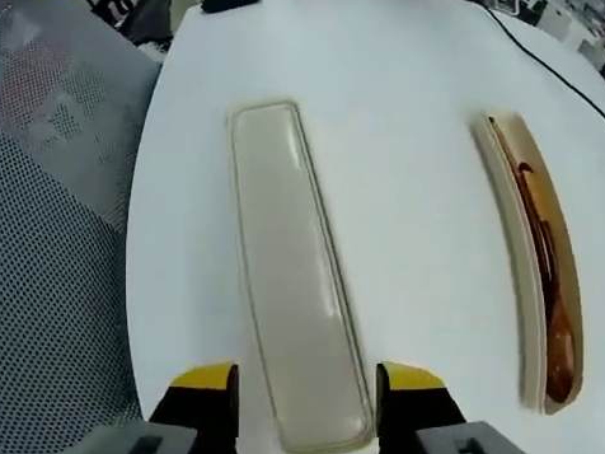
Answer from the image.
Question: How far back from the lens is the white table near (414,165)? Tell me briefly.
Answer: Approximately 169 millimeters.

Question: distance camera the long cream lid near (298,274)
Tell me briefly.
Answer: Close to 151 millimeters.

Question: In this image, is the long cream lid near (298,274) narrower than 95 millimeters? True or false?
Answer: True.

